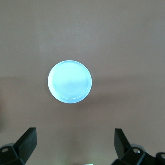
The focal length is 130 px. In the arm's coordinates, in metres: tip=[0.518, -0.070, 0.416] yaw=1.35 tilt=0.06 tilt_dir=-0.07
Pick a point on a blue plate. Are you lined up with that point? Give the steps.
Blue plate: at (69, 81)
Where the gripper would land: (81, 80)
Gap right in the picture: about -0.050 m
Gap up in the picture: about -0.004 m
Picture right, in the arm's axes = (cos(yaw), sin(yaw)) = (cos(1.35), sin(1.35)) = (0.219, 0.976)
Picture up, in the arm's axes = (-sin(yaw), cos(yaw)) = (-0.976, 0.219)
Move = gap right * picture right + gap up * picture up = -0.050 * (0.219, 0.976) + (-0.004) * (-0.976, 0.219) = (-0.007, -0.050) m
Goal = tip + move = (0.518, -0.070) + (-0.007, -0.050) = (0.511, -0.120) m
Length of the move = sqrt((-0.007)^2 + (-0.050)^2) = 0.050 m
Lined up (within 0.02 m)? 0.050 >= 0.02, so no
